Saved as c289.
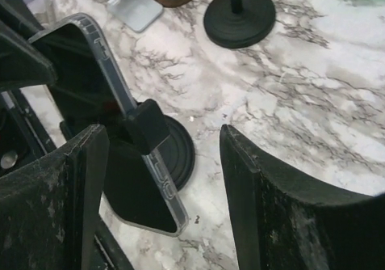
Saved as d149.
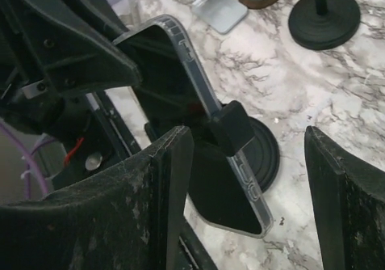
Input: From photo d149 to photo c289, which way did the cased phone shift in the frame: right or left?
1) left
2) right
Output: 1) left
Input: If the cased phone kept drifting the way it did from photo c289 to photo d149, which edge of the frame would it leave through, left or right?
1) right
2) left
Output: 1) right
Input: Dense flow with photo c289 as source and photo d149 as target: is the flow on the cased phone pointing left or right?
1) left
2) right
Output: 2) right
